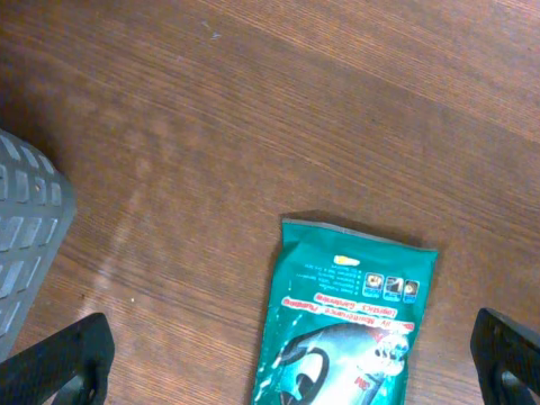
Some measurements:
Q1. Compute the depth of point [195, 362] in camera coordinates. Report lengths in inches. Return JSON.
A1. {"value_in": 12.9}

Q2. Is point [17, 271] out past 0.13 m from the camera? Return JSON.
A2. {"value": true}

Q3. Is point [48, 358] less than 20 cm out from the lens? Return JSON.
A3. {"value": true}

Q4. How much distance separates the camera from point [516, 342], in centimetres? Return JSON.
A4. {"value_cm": 7.5}

